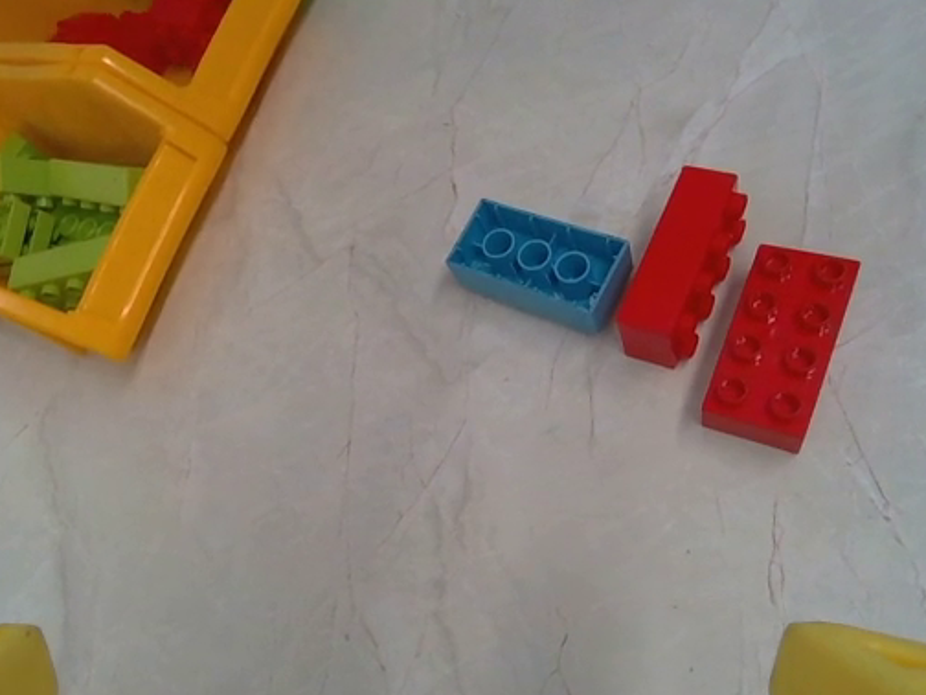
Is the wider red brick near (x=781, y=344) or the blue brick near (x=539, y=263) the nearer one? the wider red brick
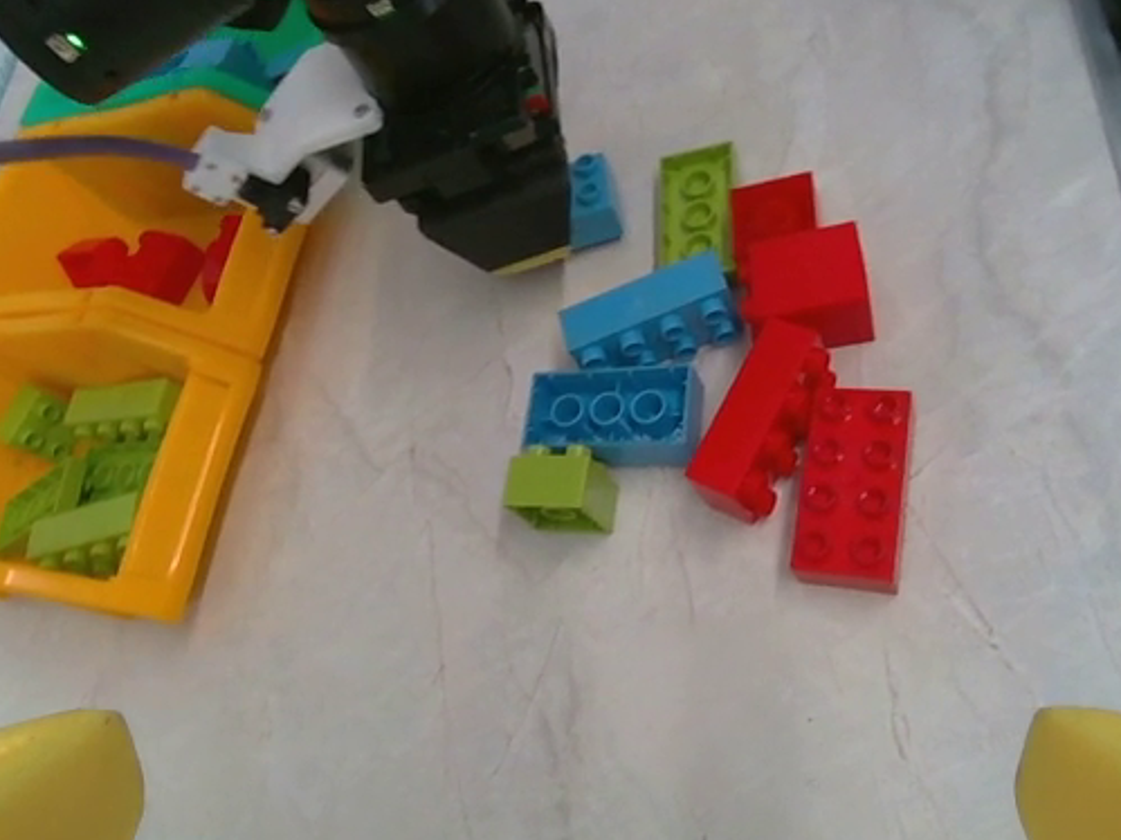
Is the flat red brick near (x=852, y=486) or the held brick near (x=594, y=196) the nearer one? the flat red brick
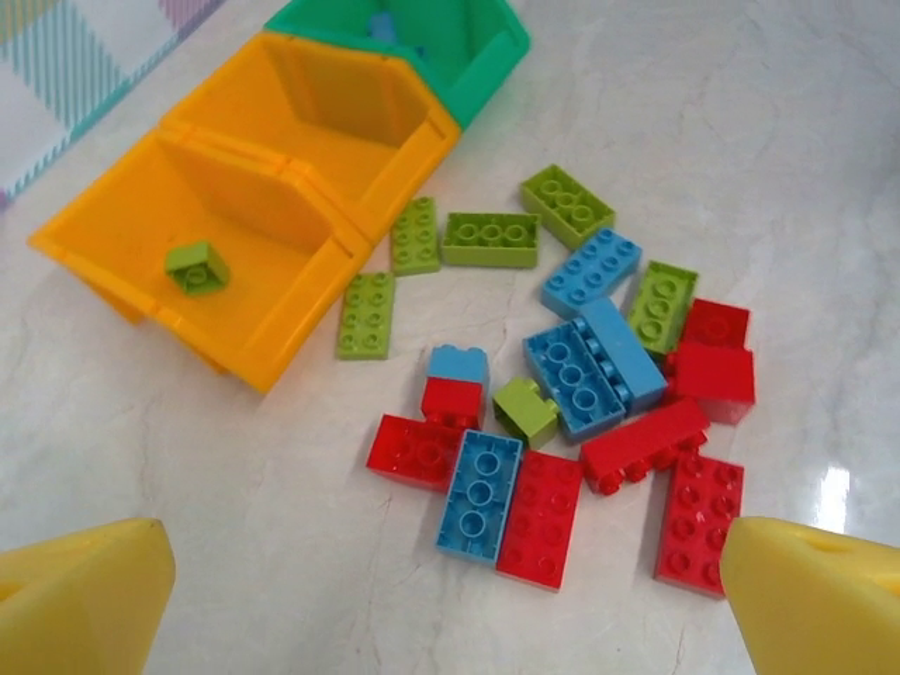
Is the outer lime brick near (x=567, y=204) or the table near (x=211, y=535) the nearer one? the table
